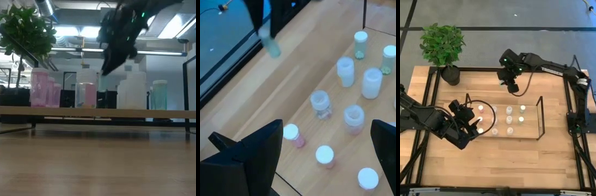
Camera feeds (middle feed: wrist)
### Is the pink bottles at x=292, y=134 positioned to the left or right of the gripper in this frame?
left

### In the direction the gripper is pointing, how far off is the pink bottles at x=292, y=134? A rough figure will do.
about 6 inches

